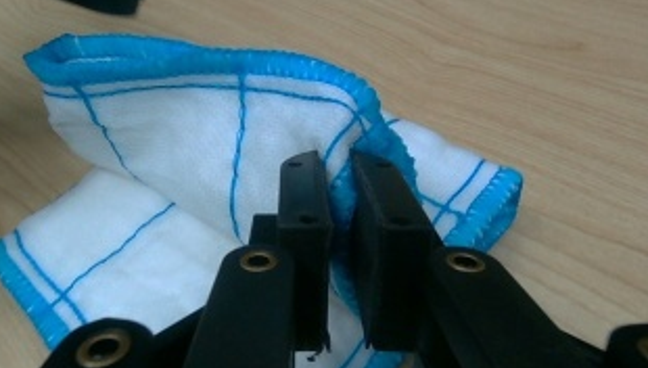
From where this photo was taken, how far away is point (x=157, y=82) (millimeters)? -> 144 millimeters
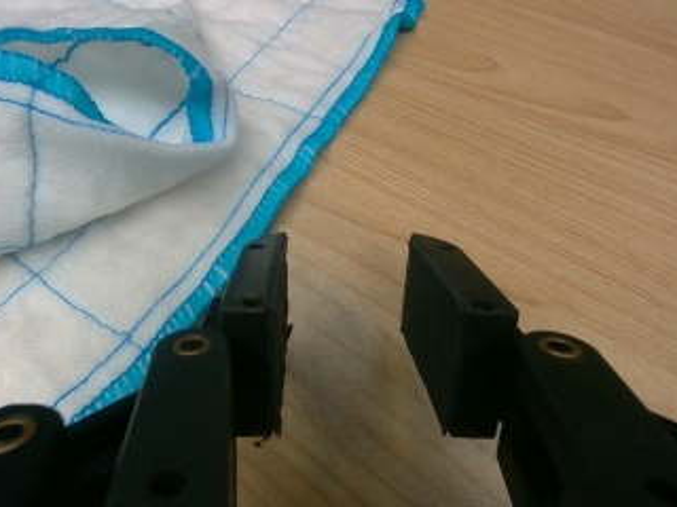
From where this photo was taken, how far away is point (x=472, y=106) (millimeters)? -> 173 millimeters
